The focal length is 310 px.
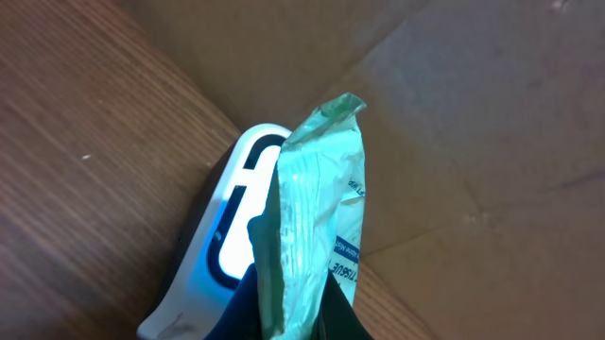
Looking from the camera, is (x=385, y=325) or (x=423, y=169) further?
(x=385, y=325)

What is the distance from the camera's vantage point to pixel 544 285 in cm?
22.4

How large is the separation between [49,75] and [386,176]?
244 mm

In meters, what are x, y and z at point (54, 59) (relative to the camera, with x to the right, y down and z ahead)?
(-0.166, -0.074, 0.206)

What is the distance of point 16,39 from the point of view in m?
0.197

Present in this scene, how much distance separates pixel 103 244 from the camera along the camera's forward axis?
0.176 meters

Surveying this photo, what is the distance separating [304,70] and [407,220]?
14.5 cm

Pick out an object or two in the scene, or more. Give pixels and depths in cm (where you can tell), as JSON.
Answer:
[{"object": "rounded white scanner", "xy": [203, 275], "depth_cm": 14.0}, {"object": "crinkled pale-green film packet", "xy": [317, 190]}]

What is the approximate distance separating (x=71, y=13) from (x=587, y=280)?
0.415 meters

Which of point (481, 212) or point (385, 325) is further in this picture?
point (385, 325)

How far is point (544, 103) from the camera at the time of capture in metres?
0.166

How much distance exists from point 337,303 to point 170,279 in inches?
4.39

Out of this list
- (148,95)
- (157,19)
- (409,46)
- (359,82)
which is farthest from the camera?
(157,19)

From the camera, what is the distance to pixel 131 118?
220 mm

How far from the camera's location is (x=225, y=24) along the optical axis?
0.770 feet

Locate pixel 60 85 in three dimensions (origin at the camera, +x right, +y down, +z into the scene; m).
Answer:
(-0.158, -0.055, 0.201)

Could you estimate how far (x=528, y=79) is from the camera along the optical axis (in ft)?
0.539

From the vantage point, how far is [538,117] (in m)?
0.171
